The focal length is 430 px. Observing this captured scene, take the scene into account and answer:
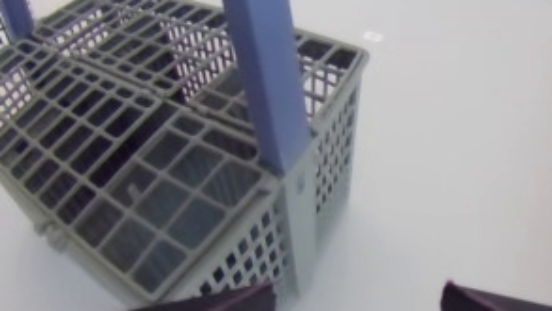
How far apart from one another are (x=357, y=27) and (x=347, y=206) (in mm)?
223

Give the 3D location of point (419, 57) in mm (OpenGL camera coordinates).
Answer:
(133, 95, -384)

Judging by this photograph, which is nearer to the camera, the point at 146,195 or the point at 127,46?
the point at 146,195

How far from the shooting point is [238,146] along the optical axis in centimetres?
16.1

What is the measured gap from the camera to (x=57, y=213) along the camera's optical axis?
14.7cm

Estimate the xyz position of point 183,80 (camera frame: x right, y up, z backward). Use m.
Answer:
(-0.043, 0.034, -0.193)

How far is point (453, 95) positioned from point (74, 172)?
30.4cm

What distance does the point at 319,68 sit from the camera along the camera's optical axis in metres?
0.190

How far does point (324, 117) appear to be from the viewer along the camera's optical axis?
0.172 m

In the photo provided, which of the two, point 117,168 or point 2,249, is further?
point 2,249

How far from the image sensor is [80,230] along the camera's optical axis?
14.2 cm

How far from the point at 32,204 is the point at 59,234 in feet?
0.082

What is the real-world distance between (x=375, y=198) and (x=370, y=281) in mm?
62

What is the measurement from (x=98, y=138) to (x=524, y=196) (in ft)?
0.897

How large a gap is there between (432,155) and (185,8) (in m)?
0.201

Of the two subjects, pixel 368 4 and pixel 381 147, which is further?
pixel 368 4

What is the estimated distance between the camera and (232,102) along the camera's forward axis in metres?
0.176

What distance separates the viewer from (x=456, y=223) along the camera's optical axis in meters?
0.262

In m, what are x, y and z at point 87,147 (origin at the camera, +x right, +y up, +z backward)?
(-0.080, 0.004, -0.168)

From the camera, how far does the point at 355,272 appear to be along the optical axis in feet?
0.815

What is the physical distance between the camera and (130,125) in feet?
0.578

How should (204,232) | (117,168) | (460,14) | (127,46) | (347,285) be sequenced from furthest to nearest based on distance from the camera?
(460,14)
(347,285)
(127,46)
(117,168)
(204,232)

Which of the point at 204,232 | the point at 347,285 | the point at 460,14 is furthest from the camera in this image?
the point at 460,14
